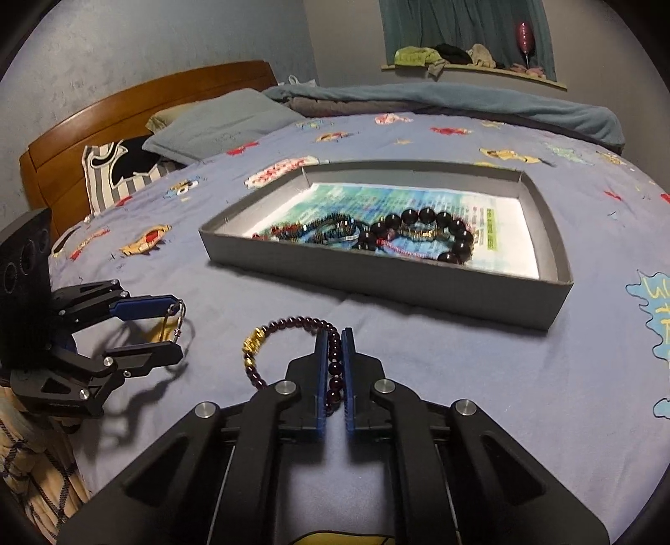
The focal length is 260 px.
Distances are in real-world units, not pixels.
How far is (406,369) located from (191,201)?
495 millimetres

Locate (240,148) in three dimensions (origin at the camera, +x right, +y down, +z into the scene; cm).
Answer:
(-30.0, -41.5, 73.5)

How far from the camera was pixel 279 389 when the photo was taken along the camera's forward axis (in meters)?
0.077

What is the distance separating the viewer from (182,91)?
0.963 meters

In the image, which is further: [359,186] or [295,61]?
[295,61]

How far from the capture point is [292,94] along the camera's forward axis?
1.139 metres

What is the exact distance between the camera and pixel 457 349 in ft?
0.380

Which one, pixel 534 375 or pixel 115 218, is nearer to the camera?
pixel 534 375

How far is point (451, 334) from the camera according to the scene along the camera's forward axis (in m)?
0.124

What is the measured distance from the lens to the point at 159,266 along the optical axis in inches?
10.39

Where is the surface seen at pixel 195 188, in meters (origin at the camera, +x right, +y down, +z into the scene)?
(-0.308, -0.196, 0.503)

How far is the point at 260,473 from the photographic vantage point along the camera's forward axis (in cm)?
4.5

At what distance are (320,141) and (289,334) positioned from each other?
64.1cm

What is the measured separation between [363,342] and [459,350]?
51 millimetres

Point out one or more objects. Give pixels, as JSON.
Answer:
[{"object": "bangle", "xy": [178, 323]}, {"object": "wooden headboard", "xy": [126, 113]}]

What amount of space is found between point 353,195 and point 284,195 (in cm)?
9.2

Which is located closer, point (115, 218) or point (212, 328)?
point (212, 328)

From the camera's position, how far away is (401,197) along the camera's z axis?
0.883ft
